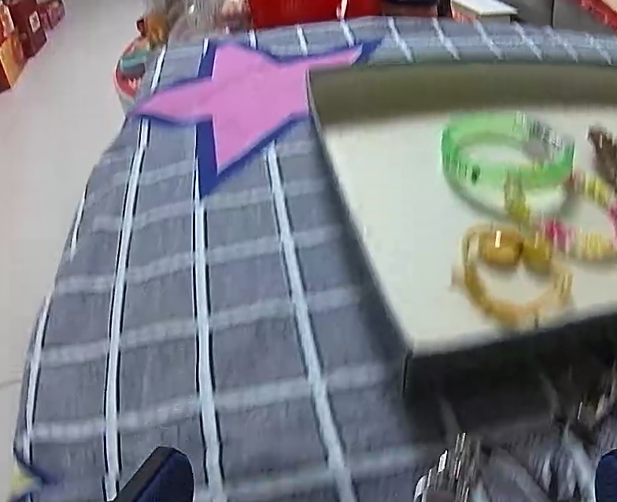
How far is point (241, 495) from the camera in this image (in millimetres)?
151

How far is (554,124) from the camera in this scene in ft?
0.965

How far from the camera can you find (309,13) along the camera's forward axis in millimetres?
687

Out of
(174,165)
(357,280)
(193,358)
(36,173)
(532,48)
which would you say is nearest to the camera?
(193,358)

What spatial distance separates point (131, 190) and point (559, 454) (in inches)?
10.29

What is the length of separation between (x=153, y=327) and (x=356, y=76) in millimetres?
193

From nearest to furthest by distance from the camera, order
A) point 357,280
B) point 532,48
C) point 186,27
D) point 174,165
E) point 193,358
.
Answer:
point 193,358 → point 357,280 → point 174,165 → point 532,48 → point 186,27

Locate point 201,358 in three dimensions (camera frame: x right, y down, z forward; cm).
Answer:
(-4.4, 4.2, 19.2)

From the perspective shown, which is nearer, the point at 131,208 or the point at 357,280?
the point at 357,280

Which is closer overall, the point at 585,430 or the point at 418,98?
the point at 585,430

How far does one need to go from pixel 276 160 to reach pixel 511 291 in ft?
0.504

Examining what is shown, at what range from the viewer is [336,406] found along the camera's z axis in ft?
0.564

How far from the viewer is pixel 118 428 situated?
0.569 ft

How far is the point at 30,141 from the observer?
1545 mm

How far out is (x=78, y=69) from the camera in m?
1.962

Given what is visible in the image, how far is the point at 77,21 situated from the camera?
2620 millimetres

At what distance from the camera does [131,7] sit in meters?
2.625

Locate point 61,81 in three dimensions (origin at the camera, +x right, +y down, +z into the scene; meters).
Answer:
(-1.127, -0.775, 1.895)

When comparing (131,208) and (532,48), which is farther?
(532,48)

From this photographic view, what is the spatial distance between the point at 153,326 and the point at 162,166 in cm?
12.3

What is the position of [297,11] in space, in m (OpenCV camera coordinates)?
(-0.031, -0.371, 0.690)

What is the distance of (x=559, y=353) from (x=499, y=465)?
5.7 cm
